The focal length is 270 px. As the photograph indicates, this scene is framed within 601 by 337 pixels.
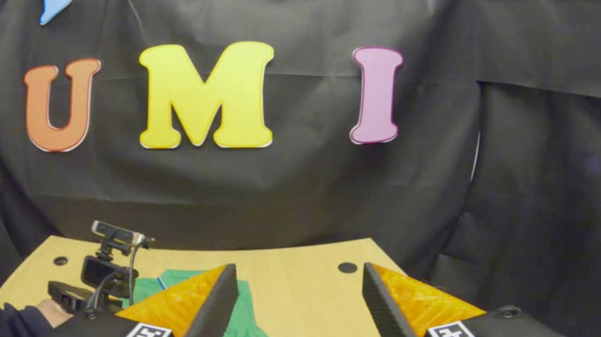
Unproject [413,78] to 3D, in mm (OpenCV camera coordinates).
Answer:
(354, -312, 737)

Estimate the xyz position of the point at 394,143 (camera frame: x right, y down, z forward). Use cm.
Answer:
(28.3, -8.2, 76.6)

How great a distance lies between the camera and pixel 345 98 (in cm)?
70.2

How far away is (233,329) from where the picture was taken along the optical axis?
1.436 ft

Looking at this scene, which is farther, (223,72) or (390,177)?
(390,177)

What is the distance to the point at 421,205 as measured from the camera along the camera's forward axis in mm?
836

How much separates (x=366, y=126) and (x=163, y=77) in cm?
57.8

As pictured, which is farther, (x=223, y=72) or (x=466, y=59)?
(x=466, y=59)

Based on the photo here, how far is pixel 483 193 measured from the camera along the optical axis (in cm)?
78.1

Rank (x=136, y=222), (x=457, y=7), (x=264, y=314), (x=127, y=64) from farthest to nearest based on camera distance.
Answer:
(x=457, y=7)
(x=136, y=222)
(x=127, y=64)
(x=264, y=314)

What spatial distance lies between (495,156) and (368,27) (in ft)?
2.10

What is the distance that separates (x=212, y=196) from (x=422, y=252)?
78.6 cm

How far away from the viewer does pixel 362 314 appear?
0.50m

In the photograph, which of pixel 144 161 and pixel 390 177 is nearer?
pixel 144 161

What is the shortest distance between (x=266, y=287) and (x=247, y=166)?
1.161ft

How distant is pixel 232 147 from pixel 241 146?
0.97 inches

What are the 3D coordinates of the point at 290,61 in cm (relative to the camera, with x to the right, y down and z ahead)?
(-2.7, -32.9, 67.3)

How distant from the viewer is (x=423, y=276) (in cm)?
96.6

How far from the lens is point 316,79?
2.260 feet

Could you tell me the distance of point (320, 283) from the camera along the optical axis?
621 mm

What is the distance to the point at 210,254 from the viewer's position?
2.373 ft

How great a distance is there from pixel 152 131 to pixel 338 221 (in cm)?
61.8

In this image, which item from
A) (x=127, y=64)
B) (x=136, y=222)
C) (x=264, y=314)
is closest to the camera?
(x=264, y=314)
